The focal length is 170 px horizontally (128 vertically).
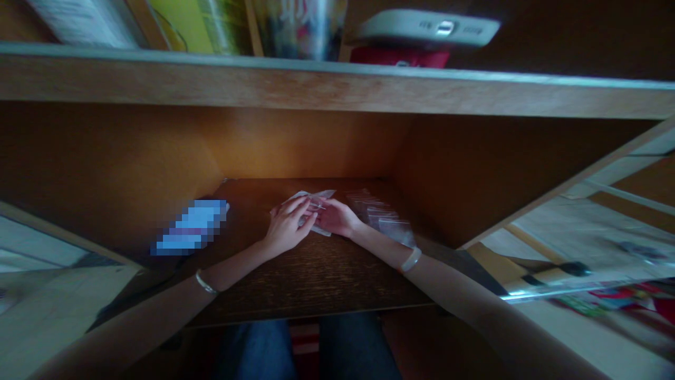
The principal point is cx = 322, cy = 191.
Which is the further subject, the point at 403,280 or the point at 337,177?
the point at 337,177

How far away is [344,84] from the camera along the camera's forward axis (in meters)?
0.100

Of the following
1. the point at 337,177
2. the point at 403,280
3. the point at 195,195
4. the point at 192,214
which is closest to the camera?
the point at 403,280

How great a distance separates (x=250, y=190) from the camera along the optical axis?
1.686 feet

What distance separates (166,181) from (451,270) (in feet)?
1.705

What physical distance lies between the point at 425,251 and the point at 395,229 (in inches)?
3.09

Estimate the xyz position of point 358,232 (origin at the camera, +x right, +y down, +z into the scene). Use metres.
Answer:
(0.070, 0.105, 0.324)

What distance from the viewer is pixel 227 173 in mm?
546

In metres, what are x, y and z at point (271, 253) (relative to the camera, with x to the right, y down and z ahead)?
(-0.086, 0.140, 0.284)

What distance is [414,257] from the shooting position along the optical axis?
0.269 m

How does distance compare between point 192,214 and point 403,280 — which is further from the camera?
point 192,214

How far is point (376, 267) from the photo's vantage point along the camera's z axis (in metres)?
0.303

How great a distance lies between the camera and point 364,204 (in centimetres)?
43.7

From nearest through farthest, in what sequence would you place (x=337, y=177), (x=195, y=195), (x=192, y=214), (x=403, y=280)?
(x=403, y=280)
(x=192, y=214)
(x=195, y=195)
(x=337, y=177)

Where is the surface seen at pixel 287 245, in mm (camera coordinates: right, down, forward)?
(-61, 128, 295)

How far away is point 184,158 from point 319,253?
389mm

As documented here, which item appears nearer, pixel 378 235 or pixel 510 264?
pixel 378 235

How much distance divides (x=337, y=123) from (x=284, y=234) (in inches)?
16.56

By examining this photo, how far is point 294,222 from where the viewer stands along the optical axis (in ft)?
0.990

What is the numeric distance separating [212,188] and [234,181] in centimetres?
8.0

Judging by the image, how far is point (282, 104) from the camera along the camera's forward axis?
0.106m

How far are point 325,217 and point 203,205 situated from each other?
27.4cm

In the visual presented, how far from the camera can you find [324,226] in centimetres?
37.0
